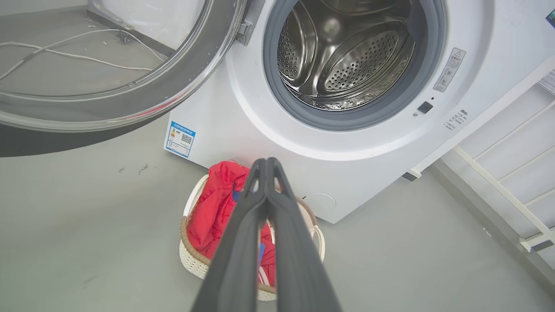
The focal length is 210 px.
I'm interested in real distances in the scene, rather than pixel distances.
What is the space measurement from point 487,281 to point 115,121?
153.1cm

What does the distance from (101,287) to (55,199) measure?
8.93 inches

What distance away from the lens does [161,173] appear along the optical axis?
0.599 m

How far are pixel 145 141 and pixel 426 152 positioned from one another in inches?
30.52

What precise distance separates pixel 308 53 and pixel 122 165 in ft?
2.261

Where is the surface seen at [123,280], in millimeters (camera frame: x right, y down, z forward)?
(-299, 258, 407)

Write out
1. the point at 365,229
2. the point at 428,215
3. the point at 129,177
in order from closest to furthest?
the point at 129,177 → the point at 365,229 → the point at 428,215

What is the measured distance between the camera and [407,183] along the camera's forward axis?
1252 millimetres

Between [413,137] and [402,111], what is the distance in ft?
0.230

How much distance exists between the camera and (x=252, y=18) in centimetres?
40.2

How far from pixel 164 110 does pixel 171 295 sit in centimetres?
38.5

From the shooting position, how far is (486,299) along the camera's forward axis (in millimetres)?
848

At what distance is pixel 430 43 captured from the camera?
37.8 centimetres

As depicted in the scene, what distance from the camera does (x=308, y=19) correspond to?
2.299 feet

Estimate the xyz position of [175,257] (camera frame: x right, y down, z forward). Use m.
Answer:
(-0.226, 0.242, 0.475)

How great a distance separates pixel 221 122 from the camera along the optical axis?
0.533m

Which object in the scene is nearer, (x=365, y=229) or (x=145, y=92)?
(x=145, y=92)

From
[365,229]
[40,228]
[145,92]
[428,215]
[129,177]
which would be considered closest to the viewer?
[145,92]

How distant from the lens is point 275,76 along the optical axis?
0.463m

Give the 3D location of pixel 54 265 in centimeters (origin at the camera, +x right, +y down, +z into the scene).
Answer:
(-41.3, 21.6, 37.3)

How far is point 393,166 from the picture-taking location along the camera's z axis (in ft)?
1.769

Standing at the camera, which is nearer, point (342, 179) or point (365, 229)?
point (342, 179)
